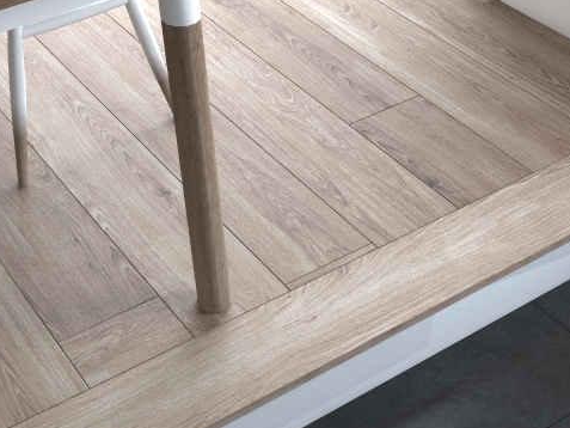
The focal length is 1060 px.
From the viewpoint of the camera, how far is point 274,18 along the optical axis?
261 cm

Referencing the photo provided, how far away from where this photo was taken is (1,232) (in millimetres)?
1970

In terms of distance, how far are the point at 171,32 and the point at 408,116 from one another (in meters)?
0.93

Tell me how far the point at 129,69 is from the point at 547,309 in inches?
40.5

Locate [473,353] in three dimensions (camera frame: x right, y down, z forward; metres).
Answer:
(0.34, 0.25, 2.01)

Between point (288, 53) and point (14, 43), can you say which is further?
point (288, 53)

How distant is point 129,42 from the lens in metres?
2.50

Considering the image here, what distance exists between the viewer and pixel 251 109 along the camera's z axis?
231cm

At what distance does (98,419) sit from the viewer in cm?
167

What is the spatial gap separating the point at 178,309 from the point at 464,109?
33.4 inches

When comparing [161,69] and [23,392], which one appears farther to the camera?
[161,69]

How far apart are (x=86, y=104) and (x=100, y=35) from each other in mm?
293

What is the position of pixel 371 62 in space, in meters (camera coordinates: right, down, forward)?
(0.20, -0.35, 2.47)

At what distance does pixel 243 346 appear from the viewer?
1800 millimetres

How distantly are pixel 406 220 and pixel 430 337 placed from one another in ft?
0.76

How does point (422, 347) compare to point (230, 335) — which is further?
point (422, 347)

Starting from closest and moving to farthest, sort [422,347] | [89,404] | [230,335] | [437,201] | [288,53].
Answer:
[89,404] → [230,335] → [422,347] → [437,201] → [288,53]

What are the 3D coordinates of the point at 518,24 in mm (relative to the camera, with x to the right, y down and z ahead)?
(561, -462, 2629)

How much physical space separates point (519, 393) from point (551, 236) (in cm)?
30

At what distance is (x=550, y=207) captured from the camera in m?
2.11

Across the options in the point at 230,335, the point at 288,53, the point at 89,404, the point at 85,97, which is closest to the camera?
the point at 89,404

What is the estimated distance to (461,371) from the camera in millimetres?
1979

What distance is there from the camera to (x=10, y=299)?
184 cm
